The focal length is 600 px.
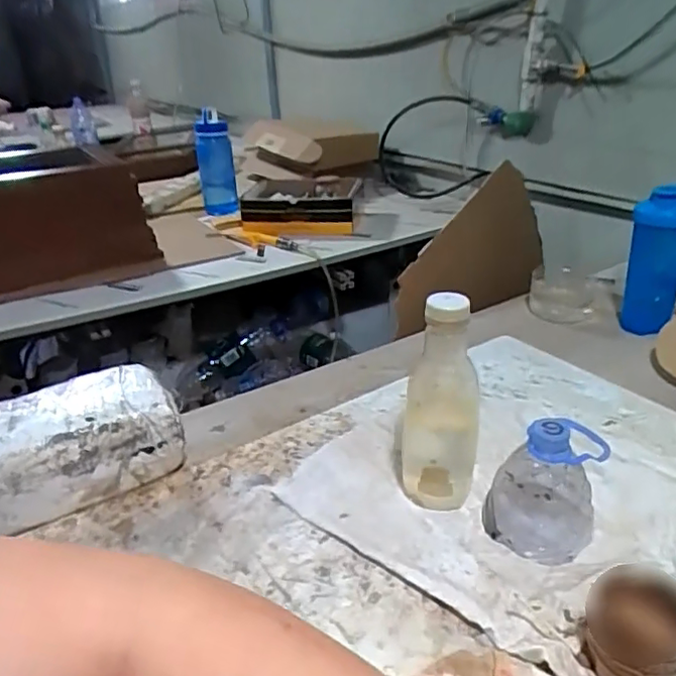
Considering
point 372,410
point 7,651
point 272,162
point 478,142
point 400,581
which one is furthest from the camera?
point 272,162

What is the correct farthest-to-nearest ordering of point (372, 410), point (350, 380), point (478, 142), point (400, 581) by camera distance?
point (478, 142) > point (350, 380) > point (372, 410) > point (400, 581)

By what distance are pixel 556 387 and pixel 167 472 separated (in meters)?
0.520

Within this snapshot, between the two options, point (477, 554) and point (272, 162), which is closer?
point (477, 554)

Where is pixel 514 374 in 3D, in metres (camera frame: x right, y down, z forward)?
(0.251, 0.053, 0.854)

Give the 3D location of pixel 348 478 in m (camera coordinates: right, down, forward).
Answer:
(0.012, 0.159, 0.676)

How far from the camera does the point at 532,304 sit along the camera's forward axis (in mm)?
1053

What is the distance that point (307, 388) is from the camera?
0.872m

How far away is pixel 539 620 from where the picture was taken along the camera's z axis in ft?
1.611

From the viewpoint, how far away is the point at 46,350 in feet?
7.862

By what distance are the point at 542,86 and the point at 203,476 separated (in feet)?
3.517

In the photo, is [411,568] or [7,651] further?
[411,568]

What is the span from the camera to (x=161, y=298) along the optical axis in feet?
4.295

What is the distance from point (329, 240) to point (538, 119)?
0.583m

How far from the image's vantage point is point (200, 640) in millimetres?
218

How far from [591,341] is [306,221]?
3.024ft

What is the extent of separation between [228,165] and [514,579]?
7.187 feet

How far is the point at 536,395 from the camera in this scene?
2.658 feet

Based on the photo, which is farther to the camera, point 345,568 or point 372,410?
point 372,410

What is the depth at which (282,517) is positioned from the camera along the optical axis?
63.1cm

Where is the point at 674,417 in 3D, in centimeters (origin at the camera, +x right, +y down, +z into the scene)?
(42.8, 10.1, 76.1)

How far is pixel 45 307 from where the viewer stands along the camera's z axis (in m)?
1.340

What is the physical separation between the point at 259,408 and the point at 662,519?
50.2 cm
